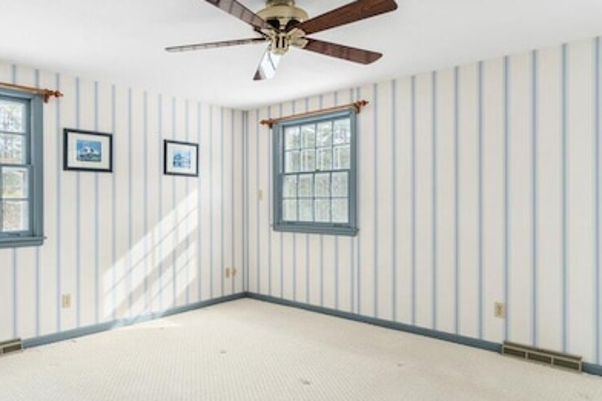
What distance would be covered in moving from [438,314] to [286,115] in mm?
2595

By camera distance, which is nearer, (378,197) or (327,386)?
(327,386)

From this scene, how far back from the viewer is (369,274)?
4704 mm

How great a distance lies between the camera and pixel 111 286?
416cm

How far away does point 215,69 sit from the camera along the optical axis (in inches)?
153

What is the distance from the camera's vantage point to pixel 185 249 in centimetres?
494

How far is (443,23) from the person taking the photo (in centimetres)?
316

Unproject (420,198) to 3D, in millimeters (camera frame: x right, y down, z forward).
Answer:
(1045, -13, 4419)

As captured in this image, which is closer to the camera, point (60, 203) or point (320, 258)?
point (60, 203)

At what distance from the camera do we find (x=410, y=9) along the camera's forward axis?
2896 millimetres

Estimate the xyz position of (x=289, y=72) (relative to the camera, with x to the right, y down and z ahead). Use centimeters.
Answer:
(-12, -112, 409)

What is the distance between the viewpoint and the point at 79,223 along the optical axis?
391 cm

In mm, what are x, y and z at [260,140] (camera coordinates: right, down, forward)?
(-521, -726, 5572)

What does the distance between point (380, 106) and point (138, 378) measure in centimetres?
324

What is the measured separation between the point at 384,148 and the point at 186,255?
236 centimetres

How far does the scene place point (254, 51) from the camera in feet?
11.4

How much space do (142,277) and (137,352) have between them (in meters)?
1.05

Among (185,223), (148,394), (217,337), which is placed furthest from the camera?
(185,223)

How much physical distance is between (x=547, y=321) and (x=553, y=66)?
1.90 metres

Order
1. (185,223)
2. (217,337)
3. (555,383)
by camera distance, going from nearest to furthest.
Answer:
1. (555,383)
2. (217,337)
3. (185,223)

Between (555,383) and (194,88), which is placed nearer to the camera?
(555,383)

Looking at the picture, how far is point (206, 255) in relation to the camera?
5212 millimetres

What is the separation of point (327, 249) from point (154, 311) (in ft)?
6.36
